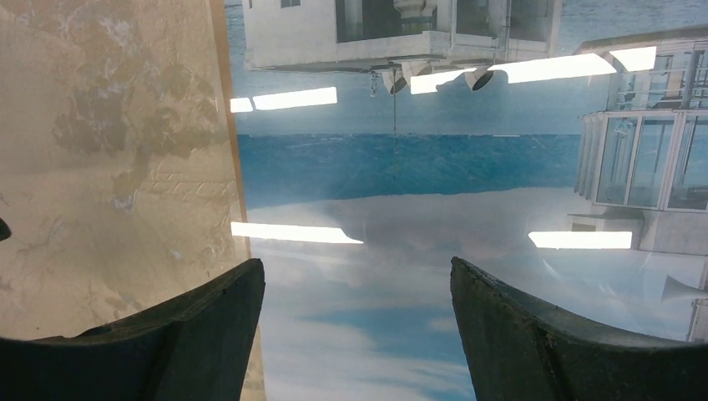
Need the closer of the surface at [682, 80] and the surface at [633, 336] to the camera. The surface at [633, 336] is closest.
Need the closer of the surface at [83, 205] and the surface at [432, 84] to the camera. The surface at [432, 84] is closest.
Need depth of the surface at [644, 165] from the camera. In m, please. The depth is 0.142 m.
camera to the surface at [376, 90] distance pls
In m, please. 0.164 m or so.
